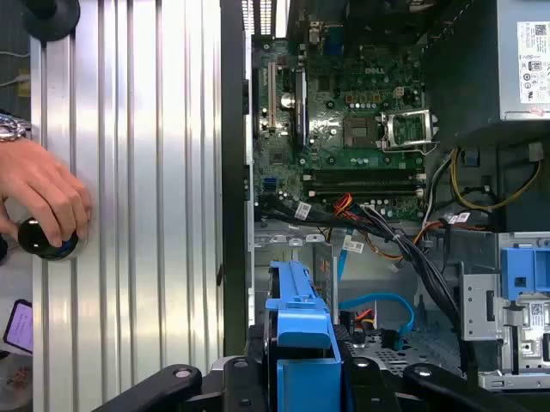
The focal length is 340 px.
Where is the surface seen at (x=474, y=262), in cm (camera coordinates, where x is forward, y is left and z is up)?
(34.6, -20.6, -5.4)

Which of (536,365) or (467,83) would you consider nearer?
(536,365)

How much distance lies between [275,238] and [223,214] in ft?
0.17

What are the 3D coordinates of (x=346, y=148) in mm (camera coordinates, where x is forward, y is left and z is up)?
(453, -98, 82)

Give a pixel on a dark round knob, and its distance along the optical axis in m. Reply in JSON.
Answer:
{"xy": [45, 240], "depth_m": 0.409}

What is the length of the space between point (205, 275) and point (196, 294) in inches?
1.11

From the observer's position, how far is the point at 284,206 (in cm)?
38.9

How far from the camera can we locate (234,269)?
292 mm

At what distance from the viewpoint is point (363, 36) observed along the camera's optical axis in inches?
16.09

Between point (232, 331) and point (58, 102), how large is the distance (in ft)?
1.32

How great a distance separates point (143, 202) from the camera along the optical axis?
465 mm

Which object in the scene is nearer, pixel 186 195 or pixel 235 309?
pixel 235 309

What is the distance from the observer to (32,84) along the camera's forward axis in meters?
0.46

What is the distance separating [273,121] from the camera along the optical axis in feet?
1.44

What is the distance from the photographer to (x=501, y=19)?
1.053ft

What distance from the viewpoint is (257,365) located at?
0.356 feet

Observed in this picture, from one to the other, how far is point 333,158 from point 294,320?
0.36 meters

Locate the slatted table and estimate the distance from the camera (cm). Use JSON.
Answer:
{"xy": [145, 215], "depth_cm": 46.5}

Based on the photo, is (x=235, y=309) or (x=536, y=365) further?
(x=536, y=365)
